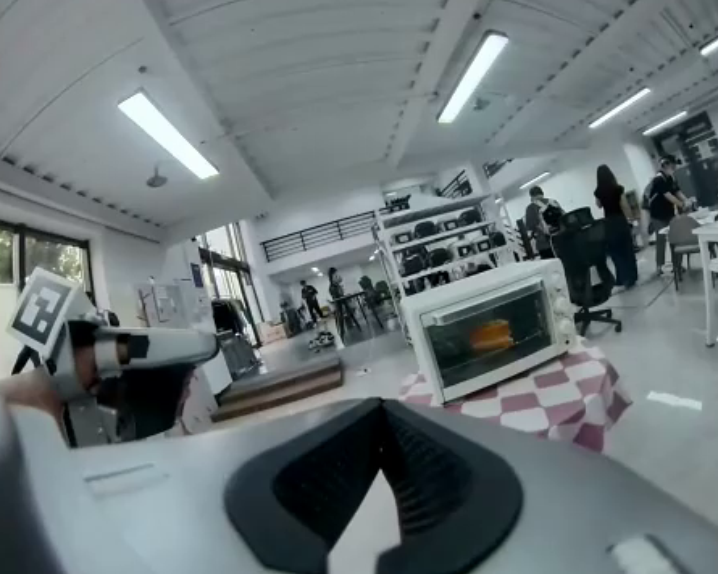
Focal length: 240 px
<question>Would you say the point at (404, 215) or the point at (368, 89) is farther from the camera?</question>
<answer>point at (404, 215)</answer>
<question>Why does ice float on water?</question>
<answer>Ice floats because it is less dense than liquid water.</answer>
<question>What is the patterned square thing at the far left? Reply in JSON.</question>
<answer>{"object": "black and white fiducial marker"}</answer>
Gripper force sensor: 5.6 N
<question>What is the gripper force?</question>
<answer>The gripper force is 5.6 N.</answer>
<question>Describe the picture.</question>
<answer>A wide-angle view past a gripper's black jaws shows a white toaster oven on a checkered cloth in a large bright room with people in the background.</answer>
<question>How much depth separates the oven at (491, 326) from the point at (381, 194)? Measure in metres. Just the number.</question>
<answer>4.20</answer>
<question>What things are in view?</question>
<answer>There is a toaster oven, a checkered cloth, a rack of dark items, office chairs, tables, several people, ceiling lights and a black gripper.</answer>
